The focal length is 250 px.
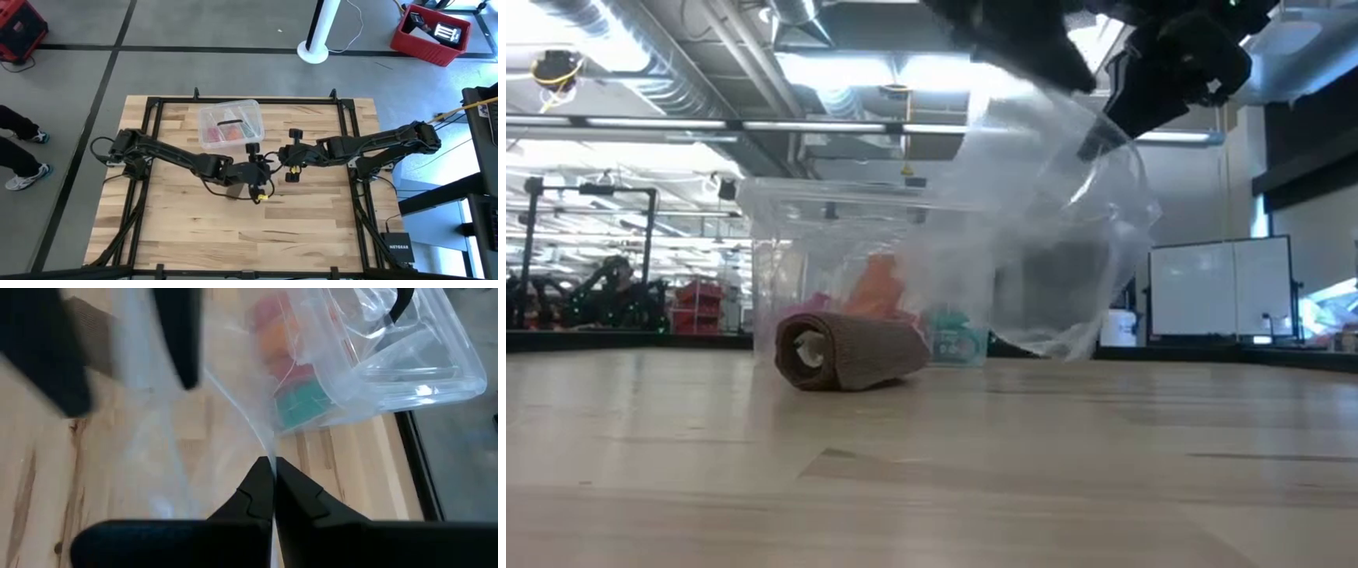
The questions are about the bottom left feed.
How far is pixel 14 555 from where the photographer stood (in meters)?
0.191

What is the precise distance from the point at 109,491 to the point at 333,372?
0.218 metres

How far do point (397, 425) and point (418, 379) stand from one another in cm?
24.9

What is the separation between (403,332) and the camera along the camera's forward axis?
0.724ft

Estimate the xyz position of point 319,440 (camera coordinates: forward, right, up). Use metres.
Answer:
(0.333, 0.095, -0.019)

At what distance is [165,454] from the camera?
25.7 cm

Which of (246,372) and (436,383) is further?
(246,372)

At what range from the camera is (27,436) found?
0.219 meters

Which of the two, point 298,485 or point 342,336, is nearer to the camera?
point 298,485

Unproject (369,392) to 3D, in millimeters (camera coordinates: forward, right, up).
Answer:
(169, 82, 23)

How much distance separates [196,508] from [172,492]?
0.028 m

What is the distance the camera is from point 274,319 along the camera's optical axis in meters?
0.302

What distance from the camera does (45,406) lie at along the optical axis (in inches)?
9.15

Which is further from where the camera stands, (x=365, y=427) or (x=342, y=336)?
(x=365, y=427)

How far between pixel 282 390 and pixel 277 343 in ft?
0.193

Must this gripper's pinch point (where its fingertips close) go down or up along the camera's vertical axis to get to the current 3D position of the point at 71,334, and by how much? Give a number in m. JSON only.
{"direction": "up", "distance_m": 0.040}

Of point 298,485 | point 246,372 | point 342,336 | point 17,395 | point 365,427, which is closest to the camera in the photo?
point 298,485

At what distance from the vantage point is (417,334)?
0.225 metres

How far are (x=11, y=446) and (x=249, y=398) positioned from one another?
234 mm

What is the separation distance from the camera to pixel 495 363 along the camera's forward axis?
193.8 cm

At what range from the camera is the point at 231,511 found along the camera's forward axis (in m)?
0.060

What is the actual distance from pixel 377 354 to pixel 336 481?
0.183 m

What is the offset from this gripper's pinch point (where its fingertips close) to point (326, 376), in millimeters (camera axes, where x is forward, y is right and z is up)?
(75, 47, 55)

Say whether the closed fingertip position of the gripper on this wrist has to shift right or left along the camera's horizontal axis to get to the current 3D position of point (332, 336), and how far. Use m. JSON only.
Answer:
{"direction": "right", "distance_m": 0.055}

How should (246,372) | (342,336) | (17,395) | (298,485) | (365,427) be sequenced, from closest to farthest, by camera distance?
(298,485) < (342,336) < (17,395) < (246,372) < (365,427)

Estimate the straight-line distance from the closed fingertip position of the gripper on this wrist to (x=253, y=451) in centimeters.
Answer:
18.4

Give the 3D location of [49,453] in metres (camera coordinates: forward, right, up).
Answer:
(0.221, -0.176, -0.025)
